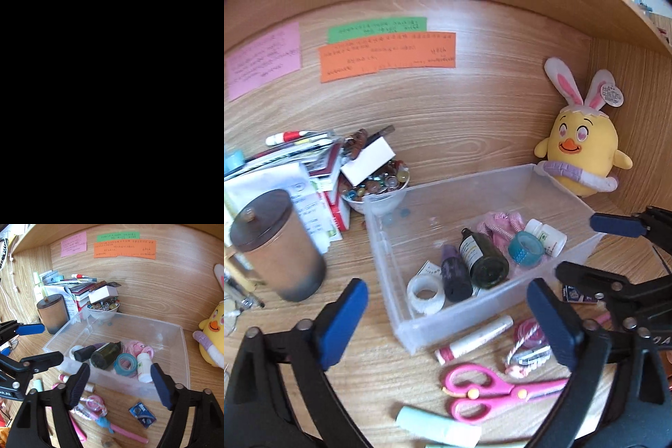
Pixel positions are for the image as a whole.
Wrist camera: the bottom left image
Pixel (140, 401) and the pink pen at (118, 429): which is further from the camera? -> pixel (140, 401)
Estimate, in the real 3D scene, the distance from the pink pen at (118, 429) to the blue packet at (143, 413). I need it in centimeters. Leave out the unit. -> 5.1
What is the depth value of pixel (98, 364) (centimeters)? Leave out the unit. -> 19.6
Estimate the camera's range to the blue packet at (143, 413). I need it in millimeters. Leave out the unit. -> 142
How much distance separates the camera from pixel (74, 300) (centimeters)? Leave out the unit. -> 31.5
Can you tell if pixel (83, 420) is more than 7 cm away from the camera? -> Yes
